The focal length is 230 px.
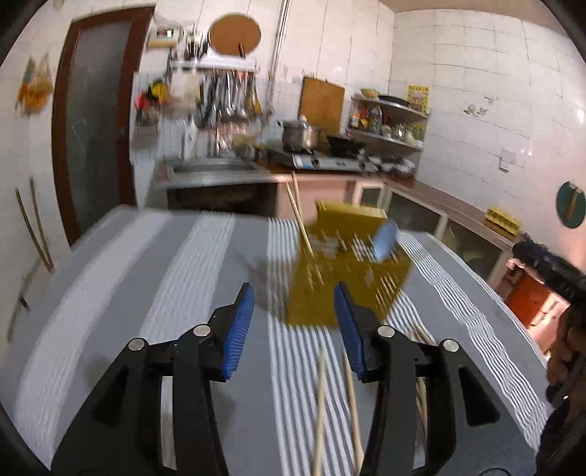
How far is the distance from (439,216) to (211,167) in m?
1.423

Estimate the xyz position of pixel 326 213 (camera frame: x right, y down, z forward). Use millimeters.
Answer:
(46, -27, 306)

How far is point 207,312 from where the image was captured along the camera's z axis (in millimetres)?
299

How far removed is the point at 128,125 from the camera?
1.002 meters

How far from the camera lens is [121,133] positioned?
3.285ft

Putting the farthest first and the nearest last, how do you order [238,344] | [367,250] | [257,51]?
[257,51]
[367,250]
[238,344]

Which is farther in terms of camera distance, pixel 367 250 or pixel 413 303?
pixel 413 303

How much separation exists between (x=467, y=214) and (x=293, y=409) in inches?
59.29

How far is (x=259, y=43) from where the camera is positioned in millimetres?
1147

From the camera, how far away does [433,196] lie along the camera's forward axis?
136.2 cm

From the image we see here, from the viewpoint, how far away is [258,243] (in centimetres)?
49.0

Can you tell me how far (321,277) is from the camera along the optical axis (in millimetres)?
265

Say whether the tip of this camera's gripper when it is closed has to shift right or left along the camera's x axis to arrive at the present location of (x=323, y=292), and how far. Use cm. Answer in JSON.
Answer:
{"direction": "right", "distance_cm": 3.9}

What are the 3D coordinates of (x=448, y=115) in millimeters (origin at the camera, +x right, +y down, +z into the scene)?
(1371, -1043, 1439)

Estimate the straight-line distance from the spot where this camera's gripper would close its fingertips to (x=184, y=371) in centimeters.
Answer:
8.3

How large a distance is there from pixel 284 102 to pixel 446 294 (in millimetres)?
1590

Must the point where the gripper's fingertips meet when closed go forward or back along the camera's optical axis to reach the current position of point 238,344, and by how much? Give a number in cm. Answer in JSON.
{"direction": "back", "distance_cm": 4.7}

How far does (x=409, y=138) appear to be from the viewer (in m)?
1.674

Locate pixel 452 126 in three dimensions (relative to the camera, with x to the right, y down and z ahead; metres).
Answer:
(1.386, -0.929, 1.438)

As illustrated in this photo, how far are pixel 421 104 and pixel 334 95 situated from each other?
34.03 inches

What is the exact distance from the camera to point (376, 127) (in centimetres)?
176.1

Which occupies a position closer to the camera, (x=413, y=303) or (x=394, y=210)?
(x=413, y=303)

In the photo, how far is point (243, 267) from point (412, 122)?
2099mm

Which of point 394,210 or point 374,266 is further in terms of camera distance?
point 394,210

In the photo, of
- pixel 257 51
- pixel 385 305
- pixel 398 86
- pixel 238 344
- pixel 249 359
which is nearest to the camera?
pixel 238 344

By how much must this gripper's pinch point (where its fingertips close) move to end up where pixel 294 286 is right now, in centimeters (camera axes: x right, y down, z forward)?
(0.2, 3.0, 14.3)

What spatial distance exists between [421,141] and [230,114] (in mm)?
1639
